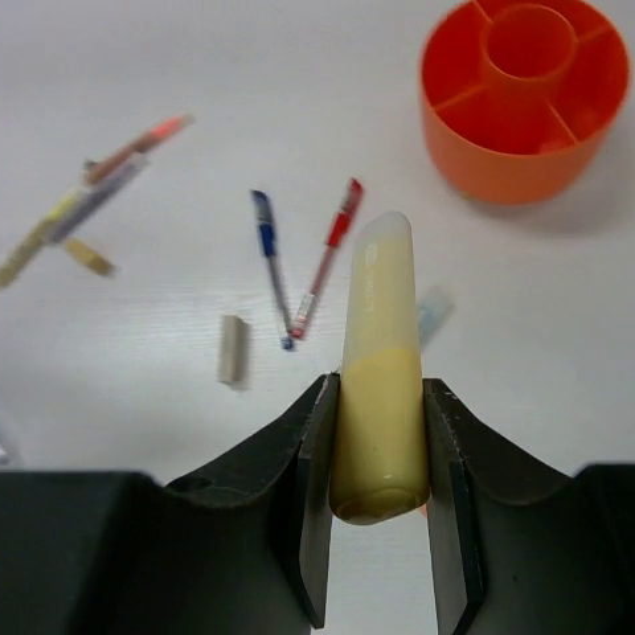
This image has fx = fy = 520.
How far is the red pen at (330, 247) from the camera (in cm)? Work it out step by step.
Real size ≈ 14.7 cm
Endpoints: (293, 337), (358, 183)
Size in the image = √((358 − 293)² + (337 − 183)²) = 167 px
Distance = focal length × real size ÷ size in the image = 520 × 14.7 ÷ 167 = 45.8 cm
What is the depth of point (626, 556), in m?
0.030
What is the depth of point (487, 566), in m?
0.053
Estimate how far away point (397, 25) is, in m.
0.507
